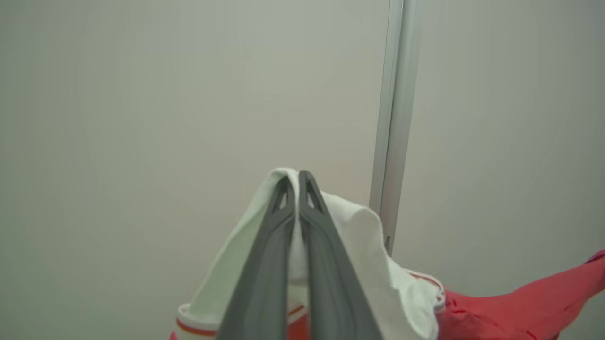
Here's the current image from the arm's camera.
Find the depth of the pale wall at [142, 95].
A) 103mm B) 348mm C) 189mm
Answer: B
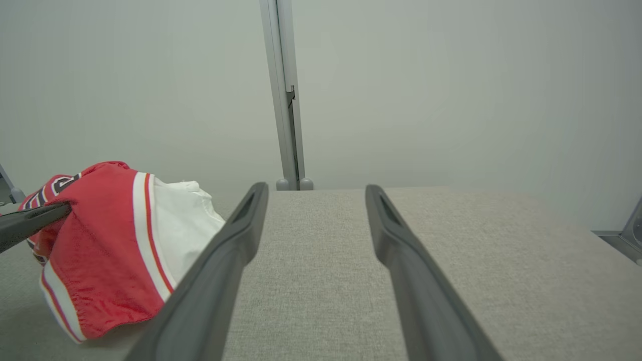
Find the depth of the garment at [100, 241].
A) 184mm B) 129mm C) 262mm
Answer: A
